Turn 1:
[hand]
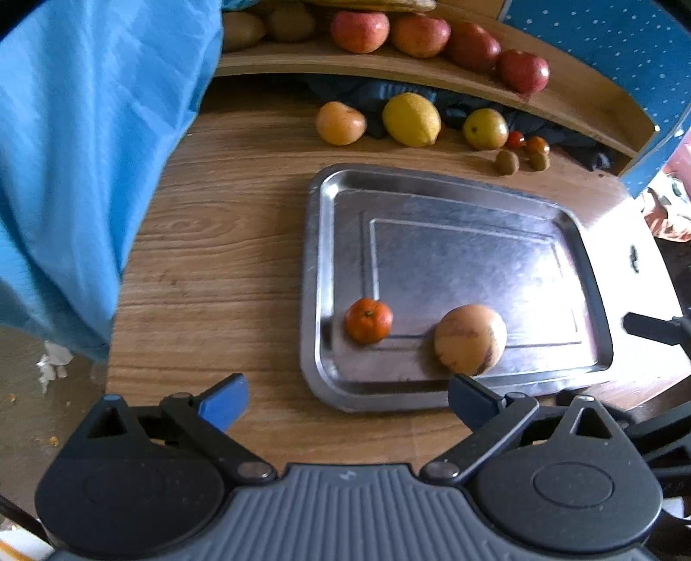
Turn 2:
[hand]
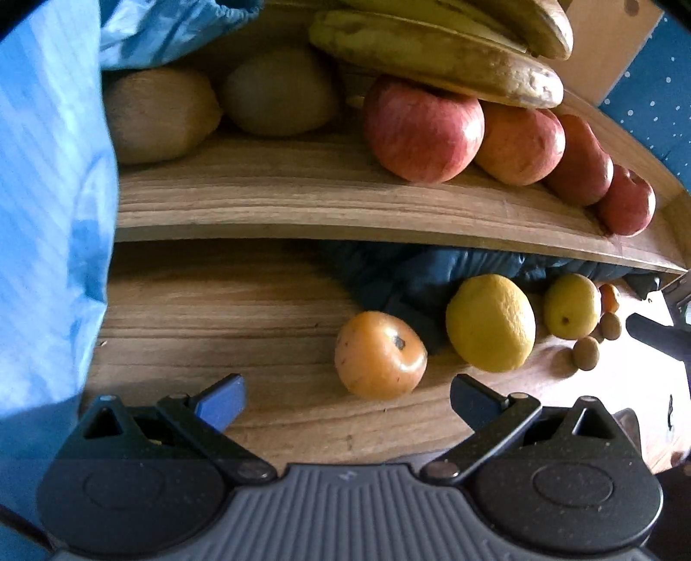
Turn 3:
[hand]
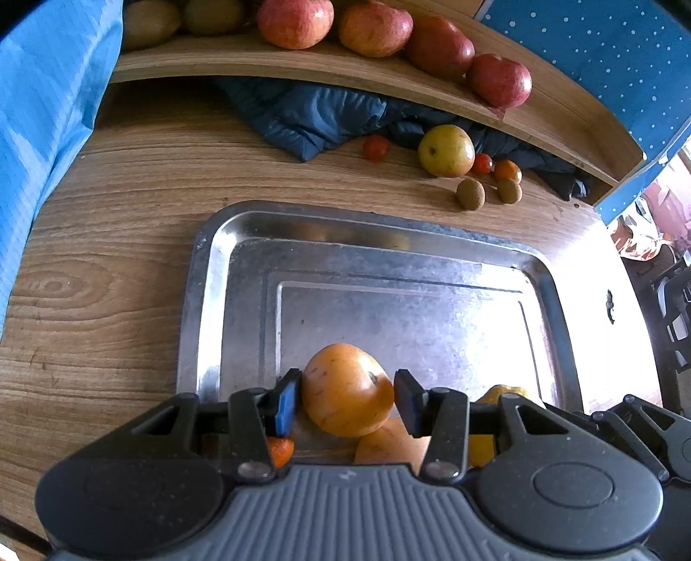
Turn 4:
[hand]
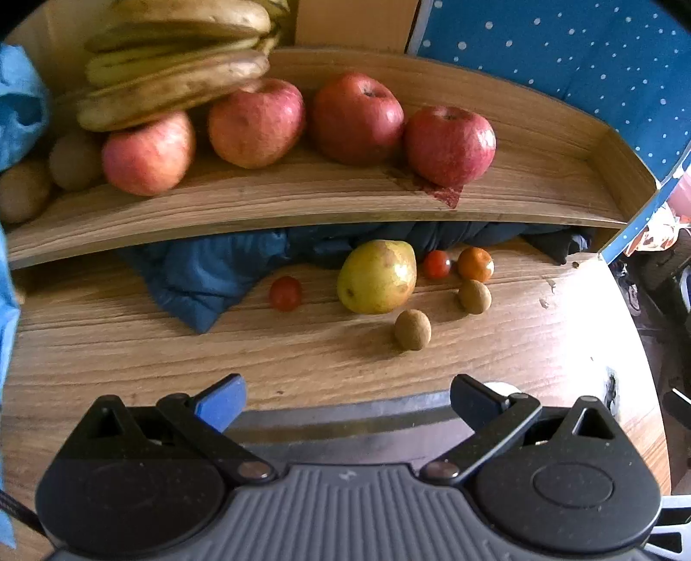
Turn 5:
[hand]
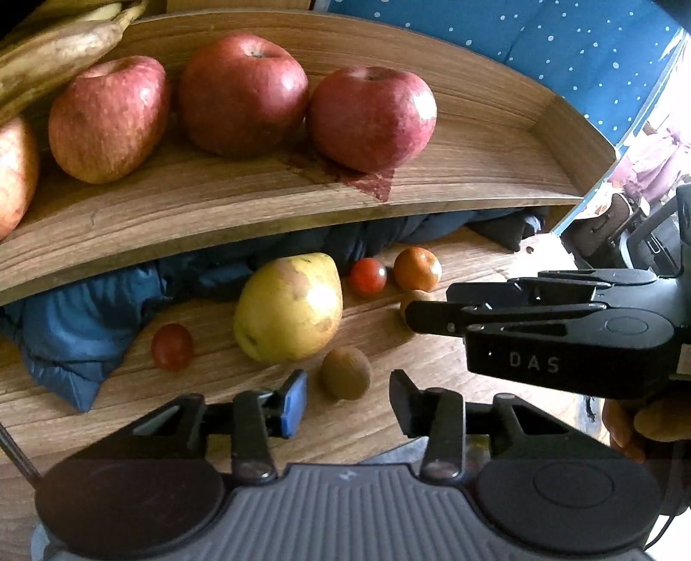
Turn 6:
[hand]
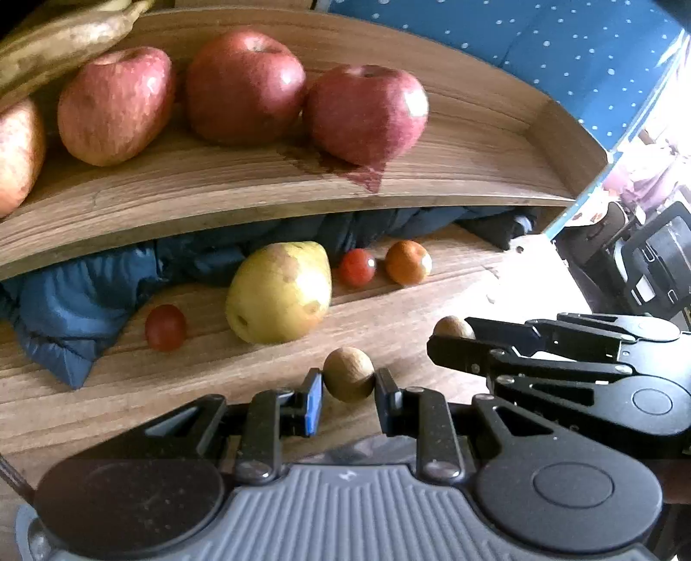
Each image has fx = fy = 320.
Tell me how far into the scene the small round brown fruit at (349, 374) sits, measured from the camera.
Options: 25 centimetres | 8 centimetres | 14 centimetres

14 centimetres

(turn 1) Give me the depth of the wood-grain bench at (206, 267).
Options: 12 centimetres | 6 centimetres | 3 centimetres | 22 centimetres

22 centimetres

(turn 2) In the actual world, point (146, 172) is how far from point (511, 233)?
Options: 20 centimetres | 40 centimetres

20 centimetres

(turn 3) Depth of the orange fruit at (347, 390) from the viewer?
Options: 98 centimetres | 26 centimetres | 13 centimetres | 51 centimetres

13 centimetres

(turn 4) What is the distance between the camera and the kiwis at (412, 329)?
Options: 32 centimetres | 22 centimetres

22 centimetres

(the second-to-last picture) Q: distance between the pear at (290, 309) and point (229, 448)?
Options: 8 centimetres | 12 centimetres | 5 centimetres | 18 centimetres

8 centimetres

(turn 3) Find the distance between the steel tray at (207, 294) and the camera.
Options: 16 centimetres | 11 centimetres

16 centimetres

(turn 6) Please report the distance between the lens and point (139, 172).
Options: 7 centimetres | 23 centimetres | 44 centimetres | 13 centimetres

13 centimetres

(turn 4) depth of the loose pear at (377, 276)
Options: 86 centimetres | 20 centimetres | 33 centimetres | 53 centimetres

20 centimetres

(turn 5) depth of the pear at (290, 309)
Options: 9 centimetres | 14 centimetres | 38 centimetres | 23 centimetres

14 centimetres

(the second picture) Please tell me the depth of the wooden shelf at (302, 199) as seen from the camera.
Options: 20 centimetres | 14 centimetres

14 centimetres

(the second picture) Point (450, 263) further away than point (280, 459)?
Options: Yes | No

Yes

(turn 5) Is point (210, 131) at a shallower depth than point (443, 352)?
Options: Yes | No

Yes

